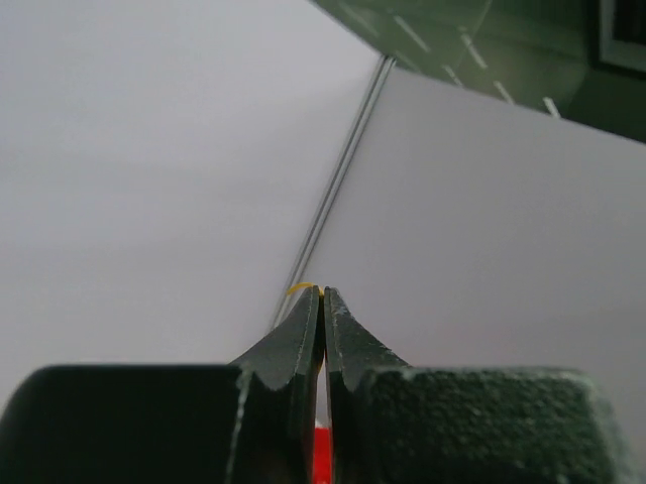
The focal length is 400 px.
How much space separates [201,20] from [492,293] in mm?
755

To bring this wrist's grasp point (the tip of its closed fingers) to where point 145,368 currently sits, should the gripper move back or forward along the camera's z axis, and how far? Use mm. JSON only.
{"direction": "back", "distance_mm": 116}

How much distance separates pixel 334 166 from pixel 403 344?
0.489 meters

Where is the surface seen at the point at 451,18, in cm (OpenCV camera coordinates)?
(72.2, -131.8, 224.8)

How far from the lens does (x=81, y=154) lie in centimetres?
57.4

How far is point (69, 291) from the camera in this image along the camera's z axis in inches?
26.43

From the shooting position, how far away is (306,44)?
766mm

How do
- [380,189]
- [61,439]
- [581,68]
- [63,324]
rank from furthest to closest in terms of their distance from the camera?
[581,68] > [380,189] > [63,324] > [61,439]

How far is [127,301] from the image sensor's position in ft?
2.539

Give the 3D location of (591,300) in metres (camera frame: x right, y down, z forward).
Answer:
(0.512, 0.101, 0.754)

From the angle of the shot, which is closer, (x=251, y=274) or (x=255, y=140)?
(x=255, y=140)

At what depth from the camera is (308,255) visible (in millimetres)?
1142

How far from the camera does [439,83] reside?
0.909 m

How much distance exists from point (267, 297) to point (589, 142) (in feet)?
2.775

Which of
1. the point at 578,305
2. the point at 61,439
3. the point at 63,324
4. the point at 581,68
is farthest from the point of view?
the point at 581,68

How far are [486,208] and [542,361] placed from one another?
1.110 feet

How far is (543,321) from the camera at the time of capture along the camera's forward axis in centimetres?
80.4

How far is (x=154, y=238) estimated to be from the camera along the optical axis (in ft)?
2.444

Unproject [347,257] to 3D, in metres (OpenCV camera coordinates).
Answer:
(0.059, 0.025, 1.076)

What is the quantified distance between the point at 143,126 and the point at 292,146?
0.345 meters

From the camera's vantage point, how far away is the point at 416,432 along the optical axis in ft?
0.097

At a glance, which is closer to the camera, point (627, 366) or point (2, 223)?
point (2, 223)

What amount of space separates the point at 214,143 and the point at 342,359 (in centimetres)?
72.0

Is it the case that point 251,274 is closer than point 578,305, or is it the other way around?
point 578,305

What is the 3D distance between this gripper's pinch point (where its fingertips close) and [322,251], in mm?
973

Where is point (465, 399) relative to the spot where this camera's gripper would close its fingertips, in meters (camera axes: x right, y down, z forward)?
(0.013, -0.005, -0.118)

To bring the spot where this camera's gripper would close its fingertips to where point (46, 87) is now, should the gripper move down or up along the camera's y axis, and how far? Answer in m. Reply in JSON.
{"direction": "up", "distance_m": 0.224}
